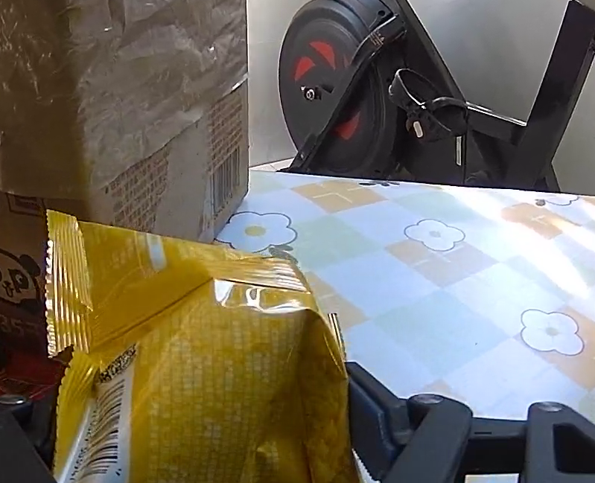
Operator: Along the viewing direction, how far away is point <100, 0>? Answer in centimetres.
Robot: 18.1 centimetres
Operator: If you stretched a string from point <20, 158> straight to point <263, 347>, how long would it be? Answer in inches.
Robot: 5.4 inches
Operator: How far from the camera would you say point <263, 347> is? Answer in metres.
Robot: 0.121 metres
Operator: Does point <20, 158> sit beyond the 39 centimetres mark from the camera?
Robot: No
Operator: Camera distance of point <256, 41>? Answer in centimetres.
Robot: 143.8 centimetres
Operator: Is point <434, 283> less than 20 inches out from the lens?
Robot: Yes
